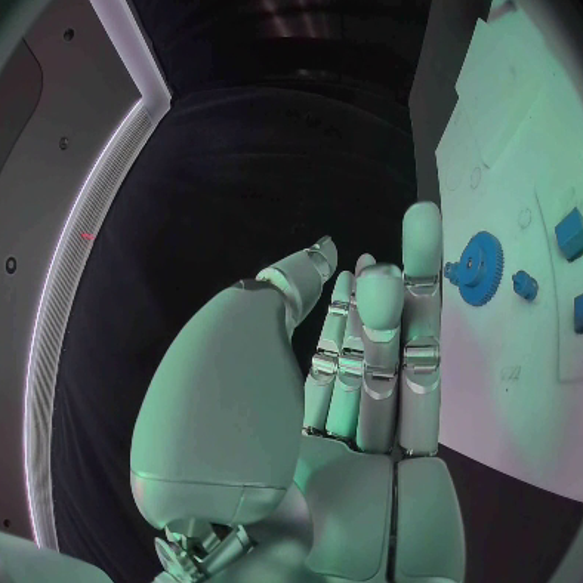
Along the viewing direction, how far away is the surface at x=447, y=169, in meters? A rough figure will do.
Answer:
It's roughly 0.25 meters from the lens.
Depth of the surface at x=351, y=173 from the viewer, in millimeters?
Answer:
It's roughly 728 millimeters from the lens.
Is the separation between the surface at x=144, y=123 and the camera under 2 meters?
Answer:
yes
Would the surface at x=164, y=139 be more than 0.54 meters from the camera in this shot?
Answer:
yes
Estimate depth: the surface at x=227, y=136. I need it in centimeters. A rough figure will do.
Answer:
It's 89 centimeters away.
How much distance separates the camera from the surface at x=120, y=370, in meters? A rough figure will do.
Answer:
0.64 meters from the camera.
